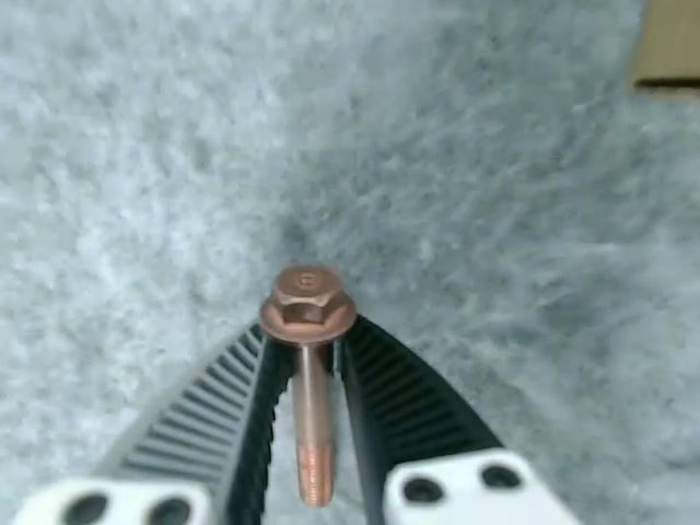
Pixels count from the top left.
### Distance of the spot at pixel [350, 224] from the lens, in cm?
approx. 12.2 centimetres

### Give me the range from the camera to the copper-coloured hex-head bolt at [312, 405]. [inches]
approx. 4.7 inches

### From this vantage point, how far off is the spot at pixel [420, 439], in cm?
approx. 8.6 centimetres

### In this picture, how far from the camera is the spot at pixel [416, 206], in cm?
approx. 12.1 centimetres

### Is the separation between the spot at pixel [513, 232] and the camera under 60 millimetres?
no

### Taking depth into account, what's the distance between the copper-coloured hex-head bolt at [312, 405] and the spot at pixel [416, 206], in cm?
approx. 5.5 centimetres

